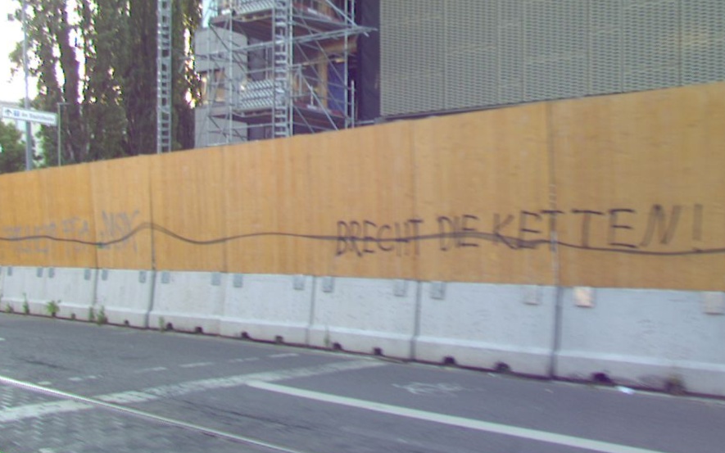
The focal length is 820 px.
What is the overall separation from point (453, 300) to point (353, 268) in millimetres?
1796

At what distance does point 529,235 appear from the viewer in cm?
925

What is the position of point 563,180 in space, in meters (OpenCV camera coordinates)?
(2.21, -0.49, 8.95)

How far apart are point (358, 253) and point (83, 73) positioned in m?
39.2

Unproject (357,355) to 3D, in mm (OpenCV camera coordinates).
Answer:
(-68, 1690, 10992)

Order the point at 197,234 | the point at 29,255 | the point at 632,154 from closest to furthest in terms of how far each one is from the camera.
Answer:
the point at 632,154 < the point at 197,234 < the point at 29,255

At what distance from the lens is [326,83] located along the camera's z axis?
97.3ft

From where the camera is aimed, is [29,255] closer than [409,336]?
No

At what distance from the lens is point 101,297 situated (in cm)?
1561

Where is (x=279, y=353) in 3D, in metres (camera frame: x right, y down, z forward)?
(-1.20, 1.79, 11.90)

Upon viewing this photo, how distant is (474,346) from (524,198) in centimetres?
181

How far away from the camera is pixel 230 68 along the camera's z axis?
104ft

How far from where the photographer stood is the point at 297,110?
25575mm

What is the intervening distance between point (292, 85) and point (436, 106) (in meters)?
4.67

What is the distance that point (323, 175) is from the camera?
38.1ft

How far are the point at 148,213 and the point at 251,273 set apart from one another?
2.85 m

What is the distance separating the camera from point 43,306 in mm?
17045

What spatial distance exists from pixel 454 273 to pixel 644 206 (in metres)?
2.52

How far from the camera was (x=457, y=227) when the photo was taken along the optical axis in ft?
32.7

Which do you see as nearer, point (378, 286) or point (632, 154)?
point (632, 154)

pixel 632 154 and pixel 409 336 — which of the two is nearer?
pixel 632 154

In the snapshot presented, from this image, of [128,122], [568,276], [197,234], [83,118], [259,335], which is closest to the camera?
[568,276]

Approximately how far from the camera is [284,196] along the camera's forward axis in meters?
12.2
